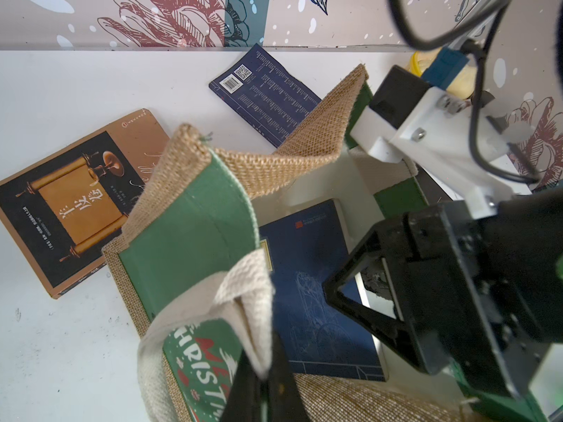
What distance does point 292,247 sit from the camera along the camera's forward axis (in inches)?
8.85

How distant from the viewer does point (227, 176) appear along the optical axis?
0.076 meters

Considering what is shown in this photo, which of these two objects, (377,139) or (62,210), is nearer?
(377,139)

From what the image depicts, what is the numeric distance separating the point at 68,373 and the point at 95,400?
0.128ft

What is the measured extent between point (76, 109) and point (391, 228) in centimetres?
44.3

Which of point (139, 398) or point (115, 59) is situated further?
point (115, 59)

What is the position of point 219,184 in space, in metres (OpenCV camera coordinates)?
(-0.021, -0.009, 0.080)

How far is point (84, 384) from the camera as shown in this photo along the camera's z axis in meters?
0.236

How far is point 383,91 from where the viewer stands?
153 mm

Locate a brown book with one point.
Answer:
[70,204]

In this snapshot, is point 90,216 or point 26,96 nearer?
point 90,216

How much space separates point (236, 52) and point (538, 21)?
675 millimetres

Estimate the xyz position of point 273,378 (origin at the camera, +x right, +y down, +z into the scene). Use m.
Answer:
(-0.003, 0.046, 0.070)

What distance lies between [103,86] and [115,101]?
0.109 feet

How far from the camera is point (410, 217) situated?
10.8cm

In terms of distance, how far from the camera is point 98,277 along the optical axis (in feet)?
0.880

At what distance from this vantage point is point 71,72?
343mm

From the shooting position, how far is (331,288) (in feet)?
0.563
